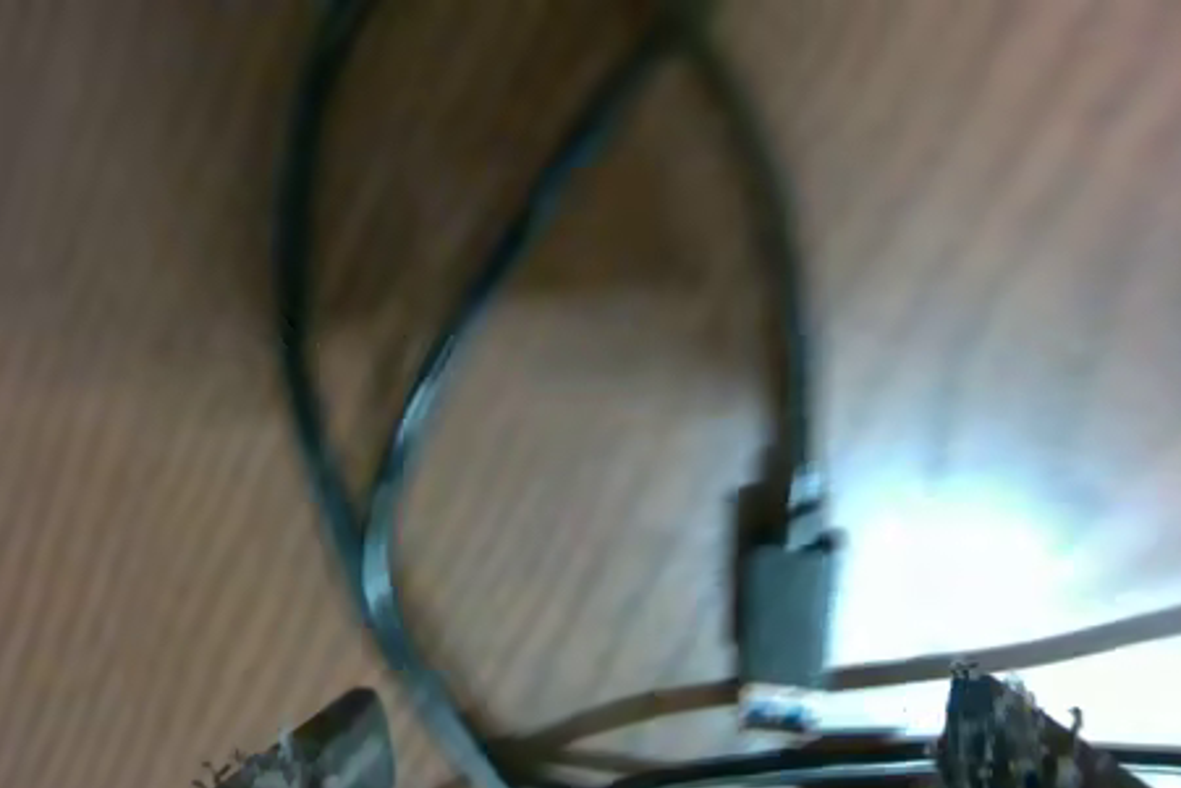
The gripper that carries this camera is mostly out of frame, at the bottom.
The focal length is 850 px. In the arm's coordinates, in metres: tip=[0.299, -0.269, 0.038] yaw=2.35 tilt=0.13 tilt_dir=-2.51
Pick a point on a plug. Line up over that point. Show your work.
Plug: at (786, 603)
Going straight down, the gripper lands at: (641, 589)
Offset right in the image ~ 0.023 m
Offset up in the image ~ 0.000 m
Image right, in the arm's axes = (cos(yaw), sin(yaw)) = (cos(2.35), sin(2.35)) = (-0.703, 0.711)
Image up, in the arm's axes = (-sin(yaw), cos(yaw)) = (-0.711, -0.703)
Move = offset right * image right + offset up * image up = 0.023 * (-0.703, 0.711) + 0.000 * (-0.711, -0.703) = (-0.016, 0.016) m
New position = tip + move = (0.299, -0.269) + (-0.016, 0.016) = (0.283, -0.253) m
Length of the move = sqrt((-0.016)**2 + 0.016**2) = 0.023 m
Lined up before the move (within 0.02 m)? 0.023 >= 0.02, so no
